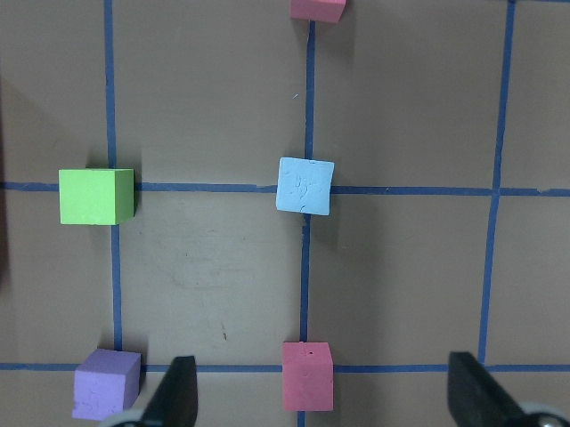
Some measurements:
What is the distance between the camera and the surface at 4,45 in mm?
476
What is the distance between the camera and the surface at 235,20 in mm?
479
What is the distance between the camera and the surface at 424,92 in mm?
501
What is the distance between the camera and the surface at 474,129 in mm?
512
